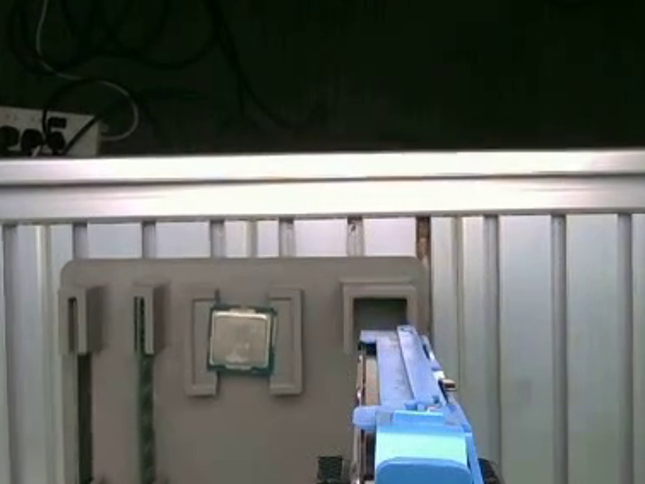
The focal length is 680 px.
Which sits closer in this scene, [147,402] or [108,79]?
[147,402]

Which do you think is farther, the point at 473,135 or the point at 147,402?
the point at 473,135

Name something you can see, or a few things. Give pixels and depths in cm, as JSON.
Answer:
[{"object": "processor chip", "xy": [238, 339], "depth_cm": 37.8}, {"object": "disk", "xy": [414, 419], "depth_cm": 14.4}]

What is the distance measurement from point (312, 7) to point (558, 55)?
0.454 m

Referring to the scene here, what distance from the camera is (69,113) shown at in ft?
4.087

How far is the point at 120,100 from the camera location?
1241mm

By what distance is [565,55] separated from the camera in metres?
1.187

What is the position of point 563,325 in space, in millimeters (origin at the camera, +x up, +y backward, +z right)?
(-50, -392, 143)

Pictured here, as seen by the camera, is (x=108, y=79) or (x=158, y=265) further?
(x=108, y=79)

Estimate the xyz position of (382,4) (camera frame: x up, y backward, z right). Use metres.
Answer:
(0.427, -1.199, 0.108)

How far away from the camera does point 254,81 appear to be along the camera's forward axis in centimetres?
122.2

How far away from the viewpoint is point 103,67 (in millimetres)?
1241

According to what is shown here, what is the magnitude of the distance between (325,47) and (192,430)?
93.9 cm

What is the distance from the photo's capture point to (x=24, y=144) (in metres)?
1.226

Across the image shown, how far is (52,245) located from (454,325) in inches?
9.35

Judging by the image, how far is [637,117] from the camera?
118.8 cm

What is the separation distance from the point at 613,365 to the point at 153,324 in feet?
0.868

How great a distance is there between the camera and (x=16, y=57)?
4.111 ft
